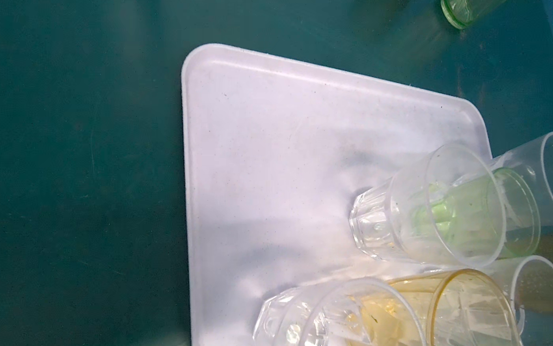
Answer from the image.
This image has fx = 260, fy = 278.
Which is the closer of the two, pixel (x=184, y=18) or pixel (x=166, y=264)?
Answer: Pixel (x=166, y=264), it seems.
Of pixel (x=349, y=28) and pixel (x=518, y=80), which has the smaller depth?
Answer: Pixel (x=349, y=28) sits closer.
What's the distance to pixel (x=74, y=97) from the camera position?
Answer: Its depth is about 190 mm.
